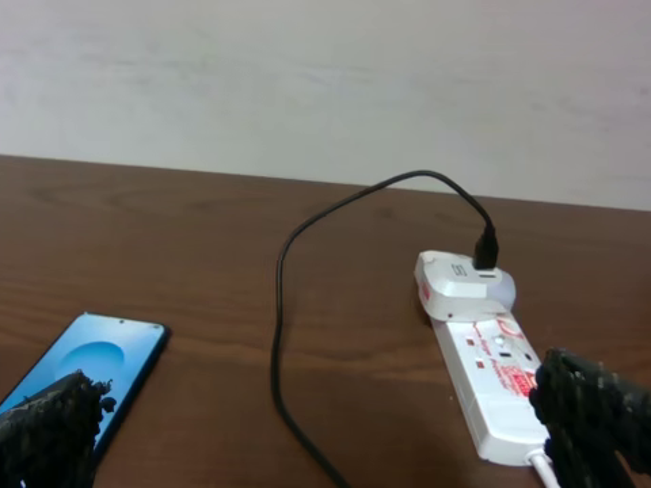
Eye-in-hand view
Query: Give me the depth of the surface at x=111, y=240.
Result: 17.1 in
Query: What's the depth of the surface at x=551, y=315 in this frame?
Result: 16.1 in
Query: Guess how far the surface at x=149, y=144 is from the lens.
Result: 23.1 in
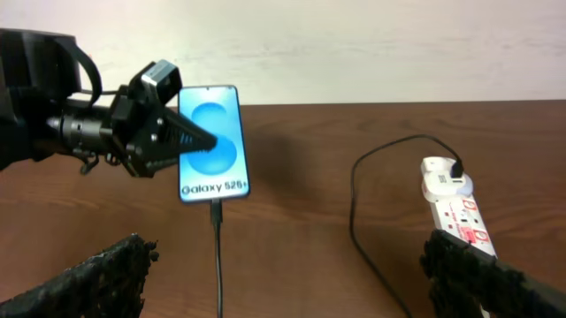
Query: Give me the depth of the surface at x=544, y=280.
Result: 15.2 in
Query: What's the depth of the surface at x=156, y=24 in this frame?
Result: 25.3 in
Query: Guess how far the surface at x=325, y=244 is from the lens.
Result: 18.7 in
